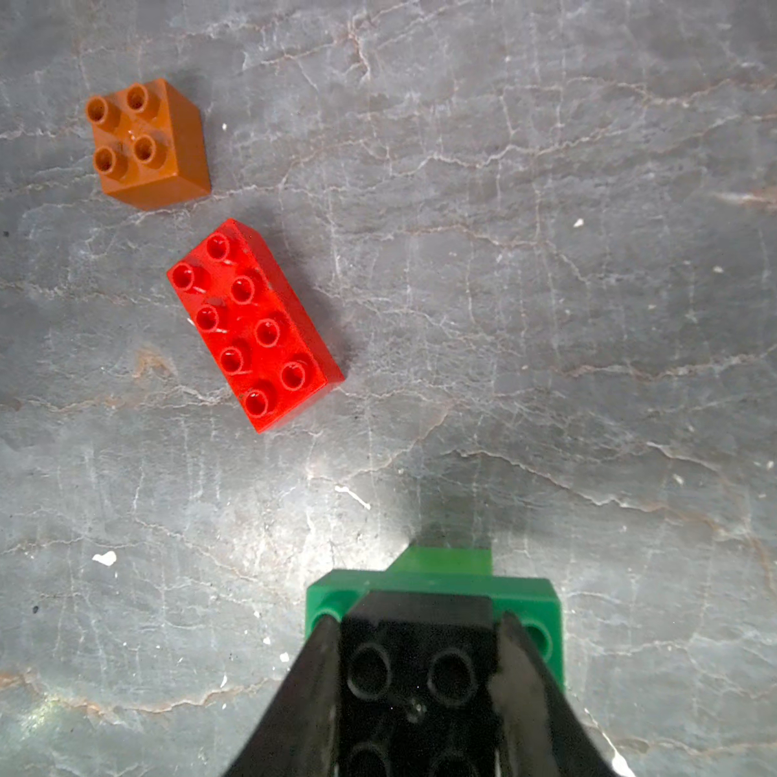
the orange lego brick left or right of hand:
left
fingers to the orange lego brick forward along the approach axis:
104 millimetres
